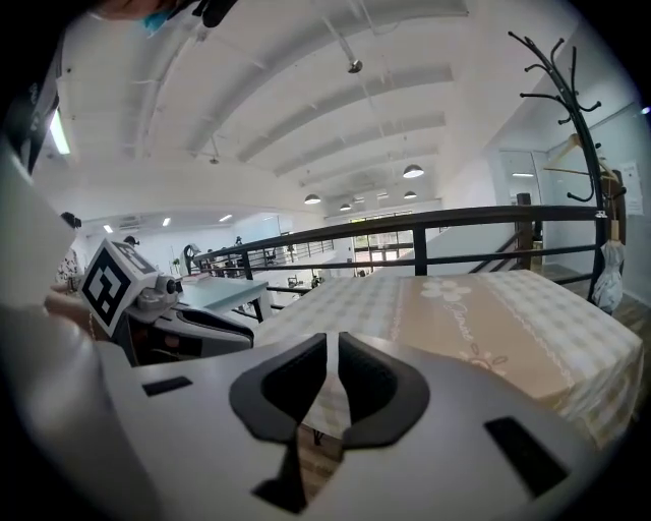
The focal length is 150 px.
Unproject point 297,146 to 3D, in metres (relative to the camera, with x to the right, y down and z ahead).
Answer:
(-0.821, -3.062, 3.638)

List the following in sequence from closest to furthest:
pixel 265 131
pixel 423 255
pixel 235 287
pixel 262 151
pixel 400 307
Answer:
pixel 400 307, pixel 423 255, pixel 235 287, pixel 265 131, pixel 262 151

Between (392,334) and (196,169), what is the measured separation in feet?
17.405

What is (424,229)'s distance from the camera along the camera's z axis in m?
0.651

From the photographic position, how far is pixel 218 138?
8.359 ft

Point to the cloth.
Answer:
[487,316]

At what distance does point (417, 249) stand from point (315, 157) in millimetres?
4598

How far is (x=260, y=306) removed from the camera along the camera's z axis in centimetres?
86.8

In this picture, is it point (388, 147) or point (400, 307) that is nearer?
point (400, 307)

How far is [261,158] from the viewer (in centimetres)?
387.7

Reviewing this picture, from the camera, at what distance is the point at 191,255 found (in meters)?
1.492

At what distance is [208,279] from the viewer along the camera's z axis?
3.901 feet

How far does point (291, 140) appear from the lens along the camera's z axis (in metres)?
3.403

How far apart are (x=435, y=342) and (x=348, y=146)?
188.58 inches

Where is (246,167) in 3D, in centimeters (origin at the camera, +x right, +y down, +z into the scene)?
(-255.9, -286.0, 413.6)

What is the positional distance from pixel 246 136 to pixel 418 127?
424.6 centimetres

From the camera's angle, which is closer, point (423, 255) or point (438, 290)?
point (438, 290)

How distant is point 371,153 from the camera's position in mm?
4032
